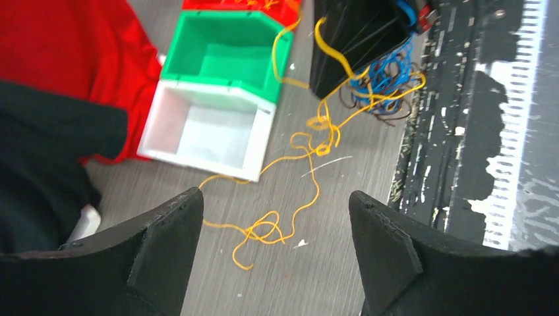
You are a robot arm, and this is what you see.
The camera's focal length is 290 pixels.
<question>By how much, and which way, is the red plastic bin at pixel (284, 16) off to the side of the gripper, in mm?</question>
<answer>11 millimetres right.</answer>
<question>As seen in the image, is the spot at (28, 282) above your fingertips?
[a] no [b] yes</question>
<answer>a</answer>
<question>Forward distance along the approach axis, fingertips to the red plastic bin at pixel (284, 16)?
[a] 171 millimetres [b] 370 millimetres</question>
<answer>b</answer>
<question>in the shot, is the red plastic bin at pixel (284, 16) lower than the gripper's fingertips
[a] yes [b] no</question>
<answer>b</answer>
